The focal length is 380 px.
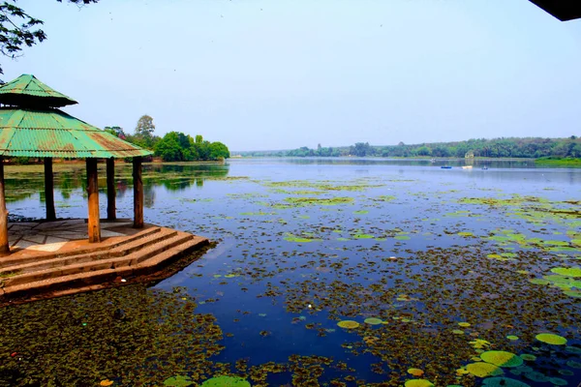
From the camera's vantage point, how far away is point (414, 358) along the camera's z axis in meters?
4.89

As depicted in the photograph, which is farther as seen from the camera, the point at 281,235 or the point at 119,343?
the point at 281,235

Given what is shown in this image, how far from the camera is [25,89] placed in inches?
332

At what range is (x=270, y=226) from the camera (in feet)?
45.0

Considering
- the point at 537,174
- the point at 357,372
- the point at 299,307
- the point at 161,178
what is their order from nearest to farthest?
1. the point at 357,372
2. the point at 299,307
3. the point at 161,178
4. the point at 537,174

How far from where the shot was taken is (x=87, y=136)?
8.70 m

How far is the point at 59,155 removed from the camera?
787cm

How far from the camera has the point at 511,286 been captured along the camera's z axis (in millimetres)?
7527

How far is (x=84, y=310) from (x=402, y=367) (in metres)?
5.12

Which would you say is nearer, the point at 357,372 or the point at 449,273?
the point at 357,372

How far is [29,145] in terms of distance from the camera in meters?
7.68

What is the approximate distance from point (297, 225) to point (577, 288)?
847cm

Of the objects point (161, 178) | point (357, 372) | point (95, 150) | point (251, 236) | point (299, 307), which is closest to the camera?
point (357, 372)

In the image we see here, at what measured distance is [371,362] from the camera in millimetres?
4863

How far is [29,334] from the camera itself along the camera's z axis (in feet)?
17.9

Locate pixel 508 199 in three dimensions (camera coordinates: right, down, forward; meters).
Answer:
(12.75, 0.37, 21.98)

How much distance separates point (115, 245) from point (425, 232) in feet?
31.8

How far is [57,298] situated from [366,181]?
33769 mm

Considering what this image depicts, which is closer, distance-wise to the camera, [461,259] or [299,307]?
[299,307]

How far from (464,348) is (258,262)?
17.6 ft

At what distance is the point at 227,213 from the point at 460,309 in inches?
466

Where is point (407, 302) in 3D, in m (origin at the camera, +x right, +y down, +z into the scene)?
(2.11, 1.97, 6.81)

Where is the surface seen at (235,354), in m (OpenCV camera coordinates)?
(-0.73, 2.17, 5.06)
